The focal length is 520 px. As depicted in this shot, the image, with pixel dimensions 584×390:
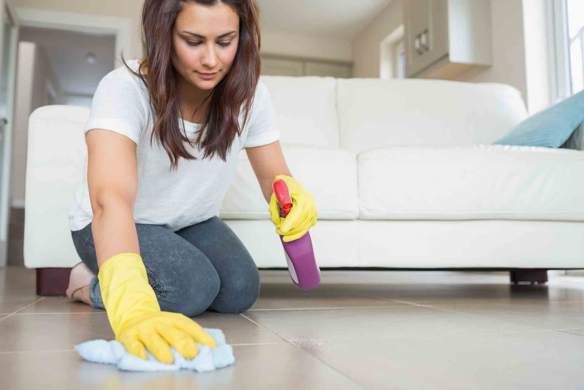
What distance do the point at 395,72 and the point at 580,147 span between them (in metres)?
3.61

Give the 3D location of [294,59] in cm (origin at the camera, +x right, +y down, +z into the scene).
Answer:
(3, -157, 598)

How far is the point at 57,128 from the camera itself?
1.51 metres

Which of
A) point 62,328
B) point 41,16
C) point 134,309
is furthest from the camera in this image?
point 41,16

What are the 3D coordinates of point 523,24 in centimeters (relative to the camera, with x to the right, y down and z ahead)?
(133, -97, 297)

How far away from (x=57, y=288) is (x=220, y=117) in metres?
0.84

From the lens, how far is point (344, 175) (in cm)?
153

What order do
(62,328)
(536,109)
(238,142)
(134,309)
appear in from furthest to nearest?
(536,109), (238,142), (62,328), (134,309)

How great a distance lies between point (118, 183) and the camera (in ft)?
2.66

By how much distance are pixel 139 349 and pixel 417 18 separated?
3.59 m

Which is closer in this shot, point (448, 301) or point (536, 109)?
point (448, 301)

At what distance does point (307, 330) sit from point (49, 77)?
24.8 ft

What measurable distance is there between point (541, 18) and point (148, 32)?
2.81 meters

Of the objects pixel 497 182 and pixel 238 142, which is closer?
pixel 238 142

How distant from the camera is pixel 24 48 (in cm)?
649

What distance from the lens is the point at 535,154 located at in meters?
1.58

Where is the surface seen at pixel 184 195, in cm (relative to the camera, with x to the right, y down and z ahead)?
(-24, 0, 115)

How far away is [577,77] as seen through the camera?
282 cm

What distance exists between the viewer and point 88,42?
5383 mm

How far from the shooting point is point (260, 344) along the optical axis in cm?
78

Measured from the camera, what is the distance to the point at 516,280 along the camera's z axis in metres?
2.23

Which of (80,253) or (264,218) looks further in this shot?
(264,218)

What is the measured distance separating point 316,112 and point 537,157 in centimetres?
97
